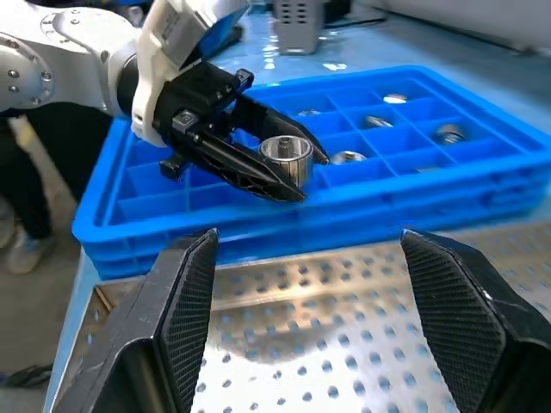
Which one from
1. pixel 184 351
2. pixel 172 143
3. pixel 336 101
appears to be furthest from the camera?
pixel 336 101

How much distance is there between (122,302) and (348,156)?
264mm

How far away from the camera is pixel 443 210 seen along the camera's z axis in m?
0.243

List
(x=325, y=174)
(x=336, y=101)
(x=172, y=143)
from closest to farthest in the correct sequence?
1. (x=172, y=143)
2. (x=325, y=174)
3. (x=336, y=101)

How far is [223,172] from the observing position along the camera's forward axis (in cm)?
19.6

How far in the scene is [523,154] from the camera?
0.870 ft

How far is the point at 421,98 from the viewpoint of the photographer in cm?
38.3

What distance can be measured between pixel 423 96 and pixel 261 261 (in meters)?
0.287

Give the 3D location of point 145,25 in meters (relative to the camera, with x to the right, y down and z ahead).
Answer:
(-0.066, -0.096, 0.176)

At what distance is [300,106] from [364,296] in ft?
0.809

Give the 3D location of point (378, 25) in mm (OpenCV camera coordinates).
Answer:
(270, -452, 829)

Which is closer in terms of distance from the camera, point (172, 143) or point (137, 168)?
point (172, 143)

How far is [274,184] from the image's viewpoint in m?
0.190

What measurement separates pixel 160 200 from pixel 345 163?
153 millimetres

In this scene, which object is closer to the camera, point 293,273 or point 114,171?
point 293,273

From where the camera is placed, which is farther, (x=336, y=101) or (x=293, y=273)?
(x=336, y=101)

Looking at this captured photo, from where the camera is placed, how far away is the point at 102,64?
0.692 ft

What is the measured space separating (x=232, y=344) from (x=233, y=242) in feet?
0.211

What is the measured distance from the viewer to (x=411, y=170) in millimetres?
286

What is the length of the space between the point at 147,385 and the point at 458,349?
6.5cm

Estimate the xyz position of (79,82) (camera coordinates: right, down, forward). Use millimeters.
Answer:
(-126, -83, 221)

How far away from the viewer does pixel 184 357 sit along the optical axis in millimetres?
69

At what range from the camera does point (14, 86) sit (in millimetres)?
213
